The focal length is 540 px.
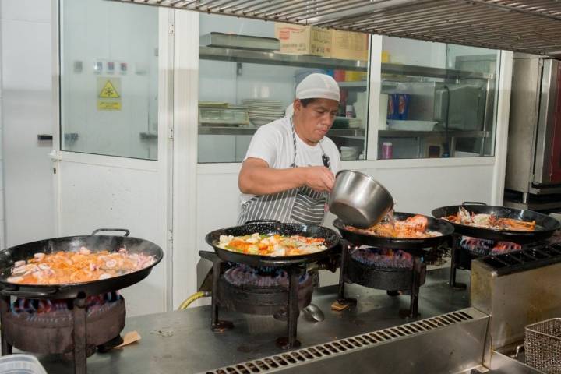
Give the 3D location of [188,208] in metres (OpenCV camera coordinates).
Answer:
(-0.54, 0.13, 3.18)

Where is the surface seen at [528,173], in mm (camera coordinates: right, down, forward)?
(1946, -107, 4207)

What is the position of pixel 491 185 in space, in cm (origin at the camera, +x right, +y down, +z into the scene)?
(173, -2, 441)

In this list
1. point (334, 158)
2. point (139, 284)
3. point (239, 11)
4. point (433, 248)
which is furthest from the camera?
point (139, 284)

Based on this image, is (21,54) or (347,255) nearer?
(347,255)

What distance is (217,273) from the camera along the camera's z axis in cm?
166

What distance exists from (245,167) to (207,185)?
0.97m

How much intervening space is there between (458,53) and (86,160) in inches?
119

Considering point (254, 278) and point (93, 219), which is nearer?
point (254, 278)

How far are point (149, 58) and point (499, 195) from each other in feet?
9.70

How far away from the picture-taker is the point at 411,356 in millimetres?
1633

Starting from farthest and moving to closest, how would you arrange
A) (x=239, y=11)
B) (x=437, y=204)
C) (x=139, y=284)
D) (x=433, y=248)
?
(x=437, y=204) → (x=139, y=284) → (x=433, y=248) → (x=239, y=11)

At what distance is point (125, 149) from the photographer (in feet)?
11.2

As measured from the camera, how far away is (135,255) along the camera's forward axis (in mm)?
1634

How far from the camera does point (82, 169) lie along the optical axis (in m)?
3.58

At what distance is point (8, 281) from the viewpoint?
4.20 feet

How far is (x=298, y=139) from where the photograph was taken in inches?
99.3

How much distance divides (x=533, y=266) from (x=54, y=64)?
3.27 meters

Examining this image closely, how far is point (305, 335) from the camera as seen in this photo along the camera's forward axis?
1.66 metres

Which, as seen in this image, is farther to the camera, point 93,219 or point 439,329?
point 93,219

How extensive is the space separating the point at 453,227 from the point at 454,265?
0.19 m

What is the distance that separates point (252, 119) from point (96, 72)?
108 centimetres

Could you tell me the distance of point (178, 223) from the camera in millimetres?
3158
